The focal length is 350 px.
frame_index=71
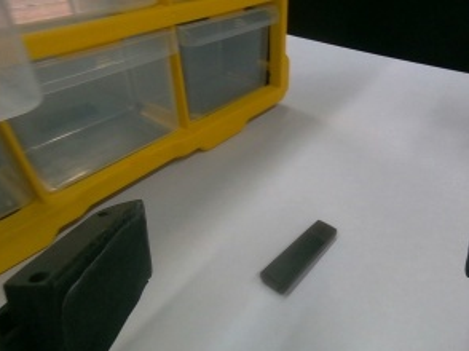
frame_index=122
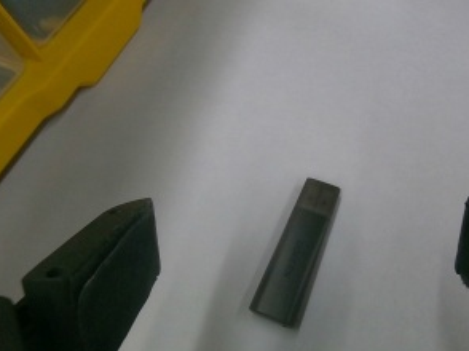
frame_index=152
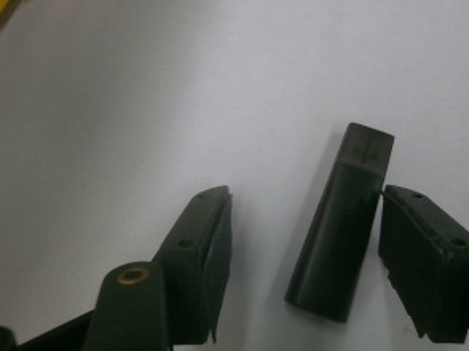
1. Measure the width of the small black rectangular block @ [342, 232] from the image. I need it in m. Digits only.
0.017
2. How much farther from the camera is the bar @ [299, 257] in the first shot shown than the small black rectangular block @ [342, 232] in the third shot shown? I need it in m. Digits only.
0.111
